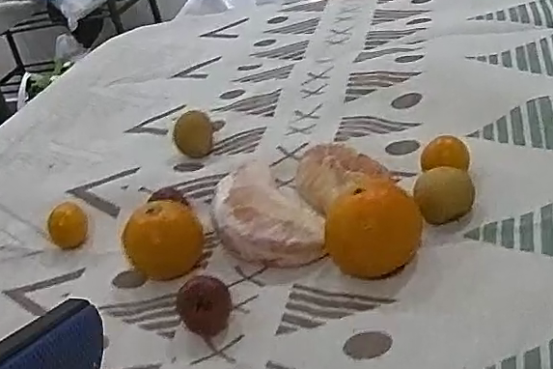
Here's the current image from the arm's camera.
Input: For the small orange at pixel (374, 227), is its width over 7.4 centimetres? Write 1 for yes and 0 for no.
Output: 0
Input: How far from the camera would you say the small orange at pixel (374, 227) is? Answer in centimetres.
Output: about 29.5 centimetres
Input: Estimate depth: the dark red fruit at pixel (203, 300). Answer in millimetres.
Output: about 289 millimetres
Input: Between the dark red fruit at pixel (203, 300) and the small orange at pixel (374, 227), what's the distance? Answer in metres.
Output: about 0.077 metres
